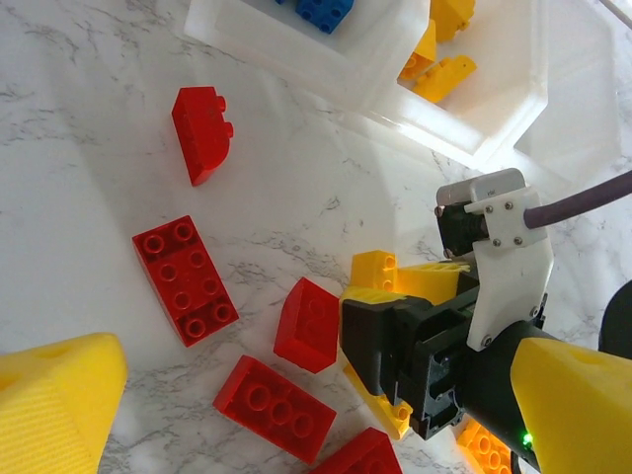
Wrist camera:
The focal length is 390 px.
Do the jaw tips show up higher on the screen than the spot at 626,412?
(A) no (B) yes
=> B
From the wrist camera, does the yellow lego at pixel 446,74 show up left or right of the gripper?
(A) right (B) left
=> A
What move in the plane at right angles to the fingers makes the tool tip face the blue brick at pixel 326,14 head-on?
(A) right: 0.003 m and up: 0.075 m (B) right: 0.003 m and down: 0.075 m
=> A
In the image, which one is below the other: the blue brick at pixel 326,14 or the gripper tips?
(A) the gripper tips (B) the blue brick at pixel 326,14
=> A
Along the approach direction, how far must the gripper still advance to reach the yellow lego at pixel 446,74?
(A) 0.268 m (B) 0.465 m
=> A
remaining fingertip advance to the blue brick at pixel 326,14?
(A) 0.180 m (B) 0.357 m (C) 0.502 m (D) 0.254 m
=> D
